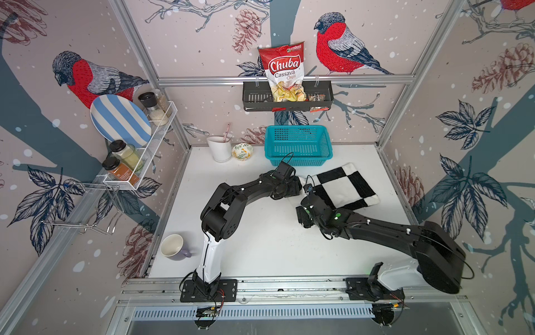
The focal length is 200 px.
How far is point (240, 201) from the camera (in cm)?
53.6
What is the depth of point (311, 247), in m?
0.854
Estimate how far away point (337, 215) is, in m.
0.625
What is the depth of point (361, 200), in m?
0.976
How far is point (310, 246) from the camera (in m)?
0.853
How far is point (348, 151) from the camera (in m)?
1.209
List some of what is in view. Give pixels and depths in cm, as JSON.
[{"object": "purple white cup", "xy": [174, 243], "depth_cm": 77.8}, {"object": "small floral ceramic bowl", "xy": [242, 152], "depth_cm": 119.3}, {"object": "white mug with straw", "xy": [220, 146], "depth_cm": 106.2}]
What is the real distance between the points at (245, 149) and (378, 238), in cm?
84.9
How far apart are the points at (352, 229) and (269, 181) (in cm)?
30.5
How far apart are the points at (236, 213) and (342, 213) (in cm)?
32.2
